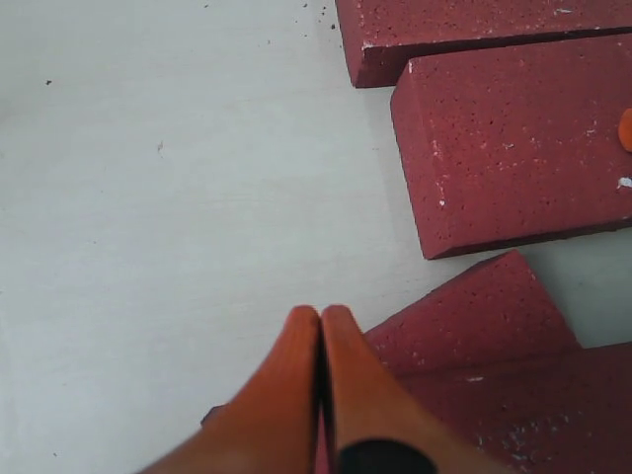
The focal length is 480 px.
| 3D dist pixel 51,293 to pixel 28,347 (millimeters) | 31 |
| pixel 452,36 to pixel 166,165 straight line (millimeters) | 196 |
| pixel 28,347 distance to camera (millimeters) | 277 |
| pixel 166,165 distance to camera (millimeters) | 312 |
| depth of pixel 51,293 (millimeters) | 285 |
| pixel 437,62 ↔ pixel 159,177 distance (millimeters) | 186 |
